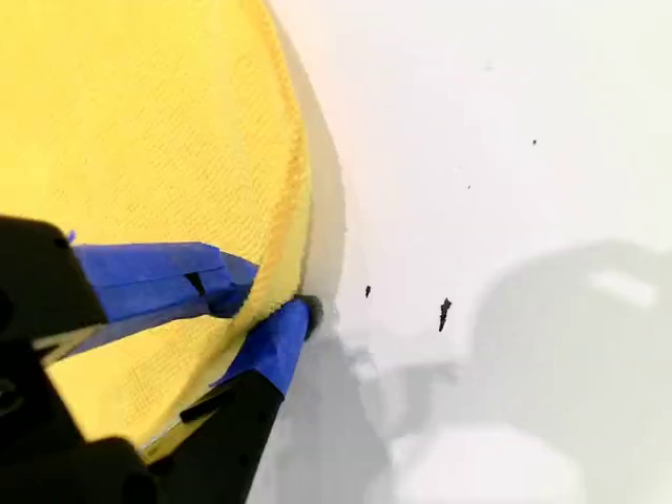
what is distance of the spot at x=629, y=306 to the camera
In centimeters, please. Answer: 12.4 centimeters.
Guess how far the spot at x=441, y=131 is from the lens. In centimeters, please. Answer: 14.7 centimeters.
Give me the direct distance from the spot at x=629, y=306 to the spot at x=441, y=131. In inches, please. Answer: 2.8 inches.
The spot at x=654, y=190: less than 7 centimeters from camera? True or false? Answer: False.
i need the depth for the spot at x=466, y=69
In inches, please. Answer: 5.7 inches.
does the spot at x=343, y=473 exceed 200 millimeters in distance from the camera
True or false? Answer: False.
